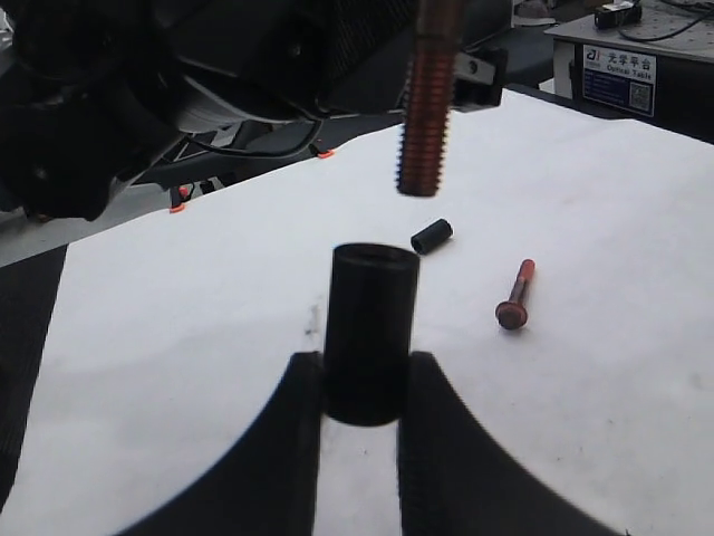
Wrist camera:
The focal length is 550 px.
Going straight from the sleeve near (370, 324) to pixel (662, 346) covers 28 cm.
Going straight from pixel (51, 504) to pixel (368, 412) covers 31 cm.
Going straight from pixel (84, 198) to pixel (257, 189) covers 44 cm.
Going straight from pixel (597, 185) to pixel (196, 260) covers 38 cm.
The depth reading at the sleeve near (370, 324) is 10 cm.
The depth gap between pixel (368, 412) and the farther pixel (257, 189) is 55 cm.
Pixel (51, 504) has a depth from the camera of 32 cm.
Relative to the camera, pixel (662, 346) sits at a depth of 32 cm.
